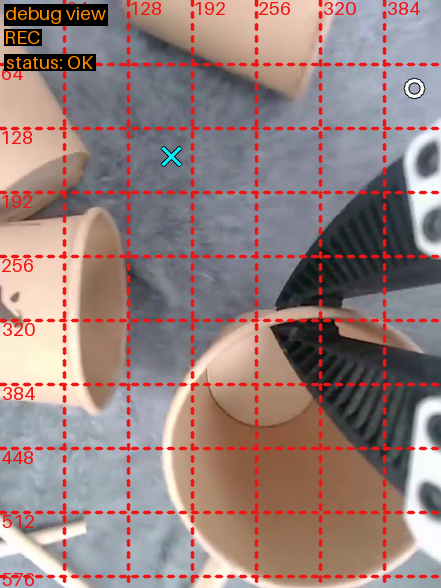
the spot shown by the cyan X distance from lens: 205 millimetres
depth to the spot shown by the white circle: 234 millimetres
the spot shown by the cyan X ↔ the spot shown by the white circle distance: 145 millimetres
